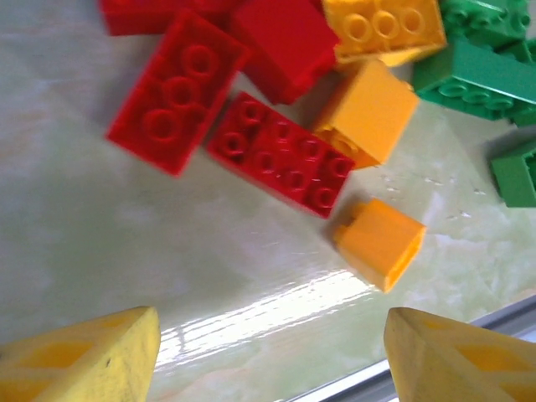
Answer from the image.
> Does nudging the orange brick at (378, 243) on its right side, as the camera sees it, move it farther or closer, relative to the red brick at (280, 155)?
closer
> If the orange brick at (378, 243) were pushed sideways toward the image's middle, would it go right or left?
left
